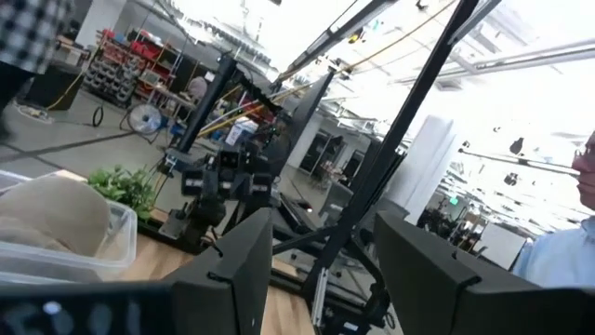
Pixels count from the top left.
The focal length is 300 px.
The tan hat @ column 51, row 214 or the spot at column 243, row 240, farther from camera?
The tan hat @ column 51, row 214, by depth.
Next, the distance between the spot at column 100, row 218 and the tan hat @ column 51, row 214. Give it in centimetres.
Roughly 6.8cm.
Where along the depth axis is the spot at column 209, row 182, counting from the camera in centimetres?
Estimated at 63.1cm.
